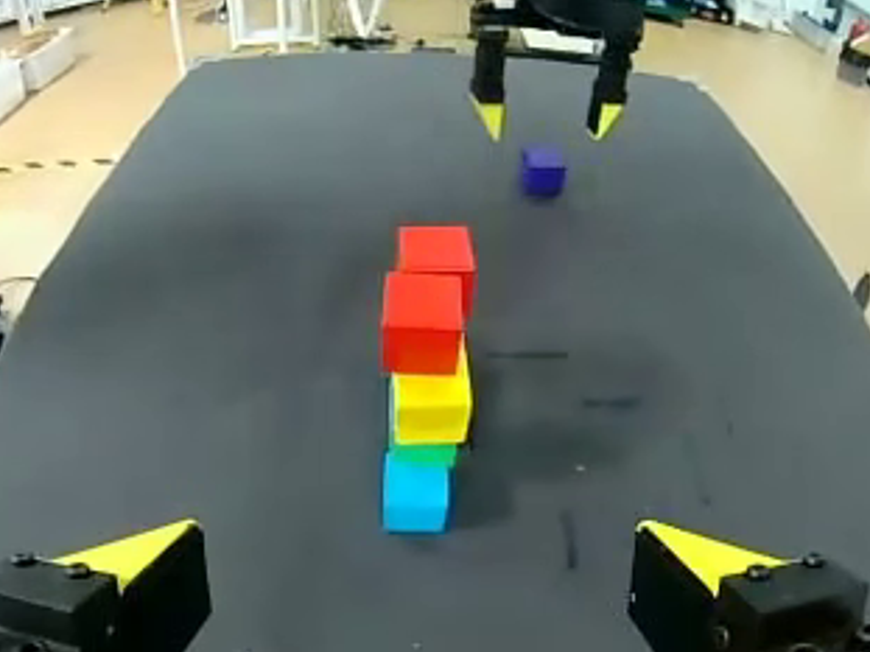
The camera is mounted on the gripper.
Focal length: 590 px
[request] Which vertical direction in the image is the red cube at (418,317) from the purple cube at (544,163)? Answer up or down.
Options: down | up
[reply] down
[request] To get the yellow cube at (432,407) to the purple cube at (544,163), which way does it have to go in the frame: down or up?
Options: down | up
[reply] up
[request] Do you think the red cube at (418,317) is narrow enough for the gripper fingers if they open to 7 cm?
Options: Yes | No
[reply] Yes
[request] Which is it for the purple cube at (544,163) to reach the yellow cube at (432,407): farther from the camera, or closer to it?
Options: closer | farther
[reply] closer
[request] With respect to the camera, is the red cube at (418,317) moved farther or closer when it's brought to the purple cube at (544,163)?
Options: farther | closer
[reply] farther
